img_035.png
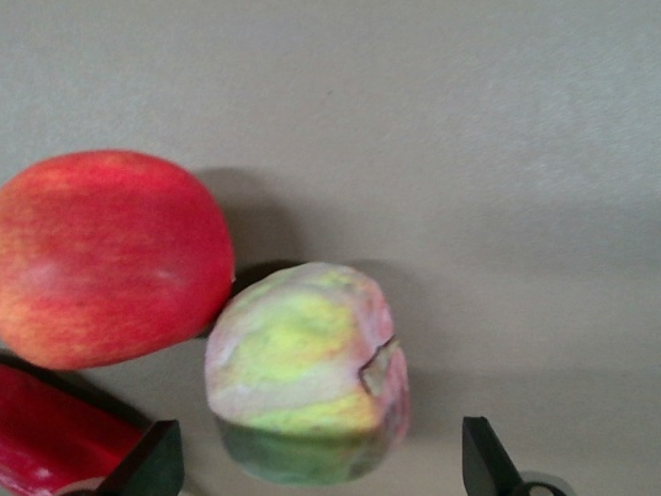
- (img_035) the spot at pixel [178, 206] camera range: 15 centimeters
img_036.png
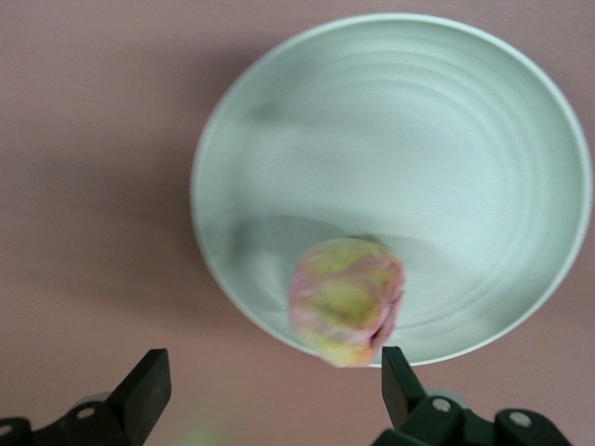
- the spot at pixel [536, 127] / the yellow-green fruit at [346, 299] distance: 14 centimeters
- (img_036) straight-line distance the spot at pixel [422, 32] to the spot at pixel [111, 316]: 33 centimeters
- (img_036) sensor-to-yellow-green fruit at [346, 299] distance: 19 centimeters
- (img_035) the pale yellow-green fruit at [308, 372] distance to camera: 13 centimeters
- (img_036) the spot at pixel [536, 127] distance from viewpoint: 19 centimeters
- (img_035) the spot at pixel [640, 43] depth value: 17 centimeters
